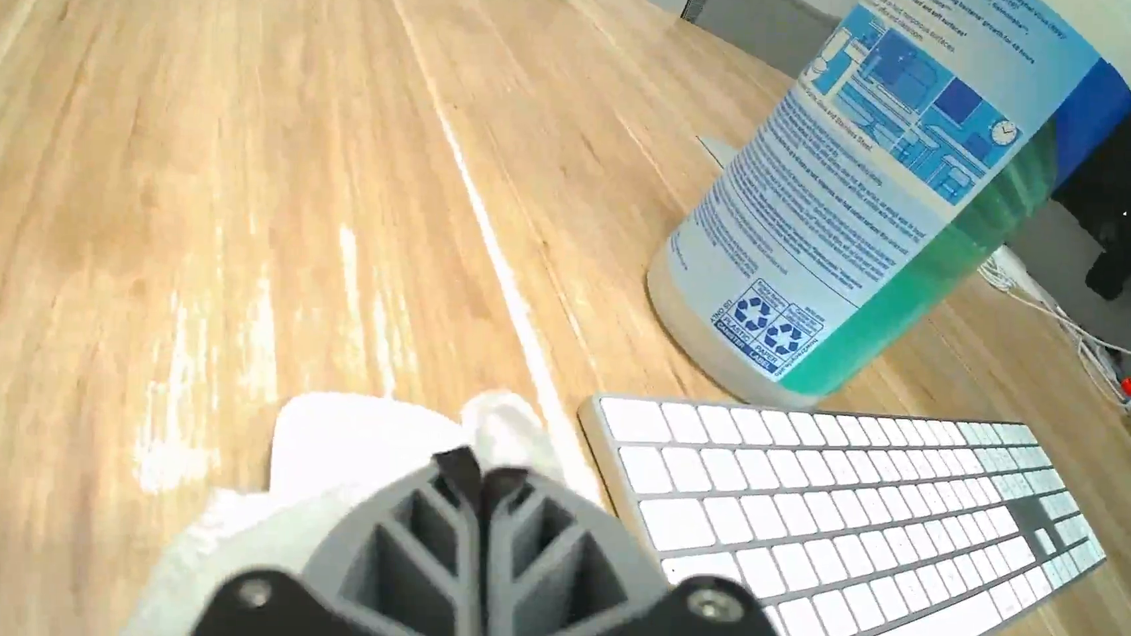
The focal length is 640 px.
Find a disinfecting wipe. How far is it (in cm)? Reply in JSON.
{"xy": [1005, 39], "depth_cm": 17.9}
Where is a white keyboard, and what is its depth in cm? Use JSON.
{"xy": [888, 541], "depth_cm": 24.2}
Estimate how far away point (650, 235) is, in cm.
35.3
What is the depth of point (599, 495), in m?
0.200
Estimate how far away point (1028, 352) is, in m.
0.621
